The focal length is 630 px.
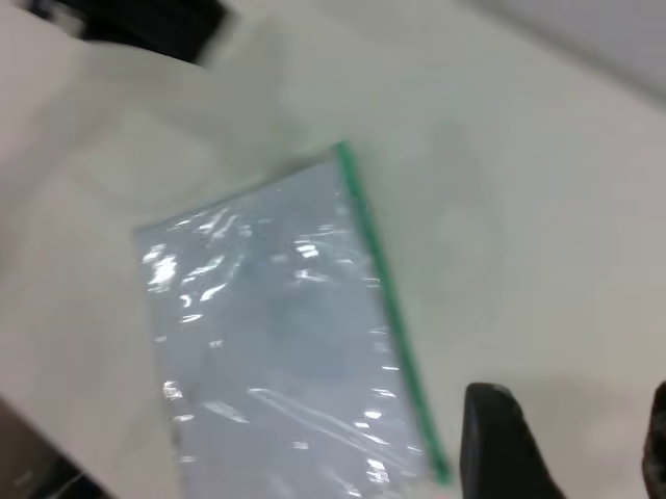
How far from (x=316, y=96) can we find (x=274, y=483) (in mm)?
382

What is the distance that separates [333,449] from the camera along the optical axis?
57.5 centimetres

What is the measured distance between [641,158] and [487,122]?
0.141 meters

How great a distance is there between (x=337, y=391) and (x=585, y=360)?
220mm

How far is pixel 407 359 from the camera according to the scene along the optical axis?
22.87 inches

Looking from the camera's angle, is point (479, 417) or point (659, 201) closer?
point (479, 417)

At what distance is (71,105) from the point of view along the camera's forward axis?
0.707 metres

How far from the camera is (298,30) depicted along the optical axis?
2.223 feet

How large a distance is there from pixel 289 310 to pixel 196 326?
3.75 inches

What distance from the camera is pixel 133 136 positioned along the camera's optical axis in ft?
2.238

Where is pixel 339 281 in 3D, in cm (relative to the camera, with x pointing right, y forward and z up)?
(1.2, 60.8, -2.5)

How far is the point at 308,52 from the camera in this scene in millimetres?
669

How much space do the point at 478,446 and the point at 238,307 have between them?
1.742 ft

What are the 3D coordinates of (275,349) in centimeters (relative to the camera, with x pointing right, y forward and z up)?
(-5.0, 60.4, -9.1)

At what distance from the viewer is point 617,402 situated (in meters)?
0.546

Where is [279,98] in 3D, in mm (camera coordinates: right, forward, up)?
(-50, 662, 164)

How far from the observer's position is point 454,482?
55.1 centimetres

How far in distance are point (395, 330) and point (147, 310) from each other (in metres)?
0.250

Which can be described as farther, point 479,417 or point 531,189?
point 531,189

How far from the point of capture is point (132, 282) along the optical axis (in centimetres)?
64.8

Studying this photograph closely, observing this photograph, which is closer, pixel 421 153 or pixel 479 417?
pixel 479 417
